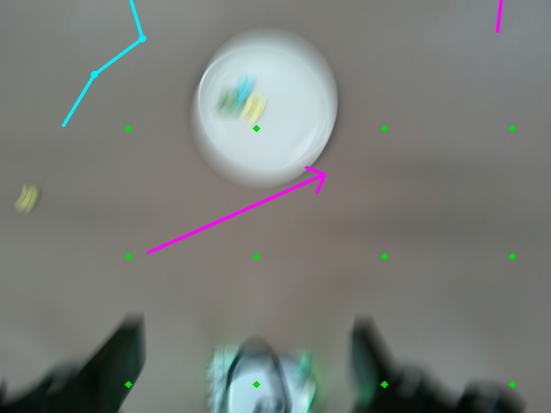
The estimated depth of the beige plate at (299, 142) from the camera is fifty-four centimetres.
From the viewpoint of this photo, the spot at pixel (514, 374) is seventy-one centimetres away.
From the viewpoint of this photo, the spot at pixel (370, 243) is sixty-one centimetres away.
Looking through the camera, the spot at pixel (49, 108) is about fifty-three centimetres away.
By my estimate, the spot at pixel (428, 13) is forty-eight centimetres from the camera.
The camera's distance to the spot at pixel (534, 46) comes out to forty-nine centimetres.
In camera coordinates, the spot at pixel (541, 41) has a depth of forty-nine centimetres.
